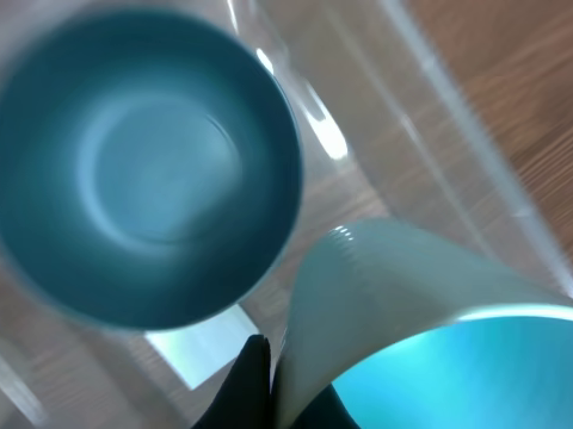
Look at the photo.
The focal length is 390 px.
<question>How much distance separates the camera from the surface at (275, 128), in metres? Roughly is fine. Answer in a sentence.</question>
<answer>Along the camera's viewing axis, the surface at (275, 128) is 0.23m out.</answer>
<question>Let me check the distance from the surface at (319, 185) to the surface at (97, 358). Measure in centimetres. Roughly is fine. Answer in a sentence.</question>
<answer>The surface at (319, 185) and the surface at (97, 358) are 22cm apart.</answer>
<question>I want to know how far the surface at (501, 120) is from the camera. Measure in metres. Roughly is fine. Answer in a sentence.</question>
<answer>Measured from the camera, the surface at (501, 120) is 0.31m away.</answer>
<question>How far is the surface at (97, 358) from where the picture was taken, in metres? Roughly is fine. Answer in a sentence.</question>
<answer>From the viewpoint of this photo, the surface at (97, 358) is 0.30m away.</answer>
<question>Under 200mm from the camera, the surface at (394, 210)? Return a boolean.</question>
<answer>false</answer>
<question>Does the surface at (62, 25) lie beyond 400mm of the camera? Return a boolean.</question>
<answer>false</answer>
